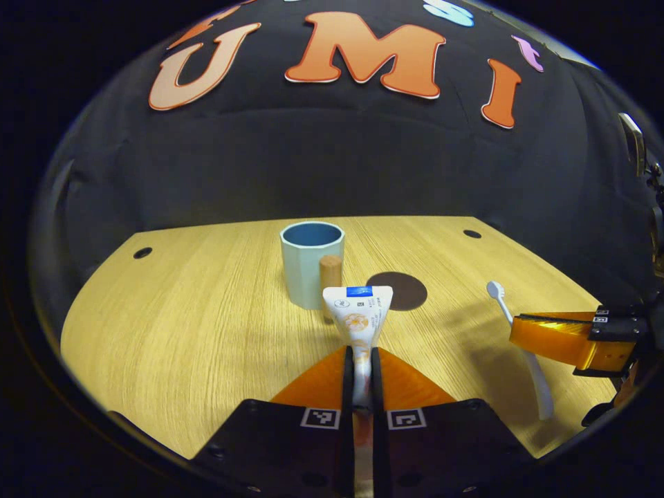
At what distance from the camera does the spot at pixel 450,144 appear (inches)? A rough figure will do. 19 in
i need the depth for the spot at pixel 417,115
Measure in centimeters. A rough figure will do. 43 cm
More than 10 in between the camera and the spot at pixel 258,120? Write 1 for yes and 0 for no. 1
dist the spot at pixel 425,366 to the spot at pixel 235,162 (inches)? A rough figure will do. 23 in
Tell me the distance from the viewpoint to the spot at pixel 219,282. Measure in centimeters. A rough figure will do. 32 cm
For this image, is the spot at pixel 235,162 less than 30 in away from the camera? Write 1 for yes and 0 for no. 1
